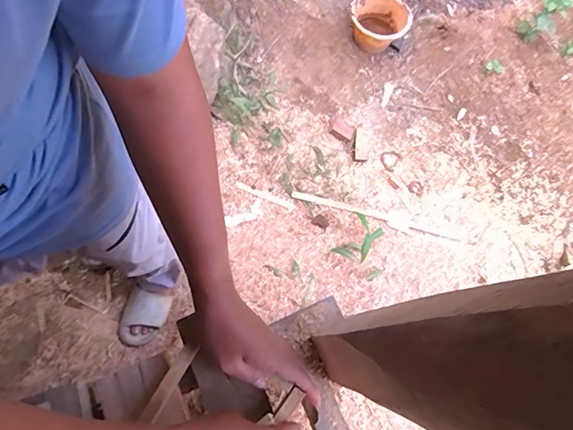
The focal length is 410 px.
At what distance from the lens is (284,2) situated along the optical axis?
6.109 feet

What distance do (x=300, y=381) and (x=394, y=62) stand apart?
1864mm

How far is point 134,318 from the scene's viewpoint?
47.03 inches

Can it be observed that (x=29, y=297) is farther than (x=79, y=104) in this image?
Yes

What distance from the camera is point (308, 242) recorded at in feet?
4.971

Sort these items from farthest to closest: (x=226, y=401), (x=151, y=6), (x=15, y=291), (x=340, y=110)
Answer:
(x=340, y=110)
(x=15, y=291)
(x=226, y=401)
(x=151, y=6)

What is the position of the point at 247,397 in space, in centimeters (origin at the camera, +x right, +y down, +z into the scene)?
(-5.0, 23.1, 50.1)

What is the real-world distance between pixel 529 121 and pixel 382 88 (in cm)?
64.9

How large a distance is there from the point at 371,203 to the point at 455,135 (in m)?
0.524

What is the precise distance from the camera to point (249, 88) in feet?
5.578

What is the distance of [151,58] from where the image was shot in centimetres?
34.8

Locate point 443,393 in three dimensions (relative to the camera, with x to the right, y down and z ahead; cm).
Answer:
(7.7, 8.8, 20.1)

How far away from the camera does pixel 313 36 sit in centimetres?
190.8

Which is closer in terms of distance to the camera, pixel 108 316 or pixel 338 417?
pixel 338 417

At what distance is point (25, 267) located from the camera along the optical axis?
1.907 feet

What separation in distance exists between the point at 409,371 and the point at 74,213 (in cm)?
44.4

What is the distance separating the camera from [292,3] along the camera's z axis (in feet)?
6.219

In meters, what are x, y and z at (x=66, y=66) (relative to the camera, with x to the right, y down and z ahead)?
(-0.197, -0.132, 0.365)

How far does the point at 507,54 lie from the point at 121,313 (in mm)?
1990

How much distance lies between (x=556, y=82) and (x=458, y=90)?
1.818 feet

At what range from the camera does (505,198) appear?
1855mm

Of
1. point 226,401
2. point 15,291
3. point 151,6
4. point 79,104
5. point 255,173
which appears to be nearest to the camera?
point 151,6

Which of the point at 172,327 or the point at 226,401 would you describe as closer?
the point at 226,401
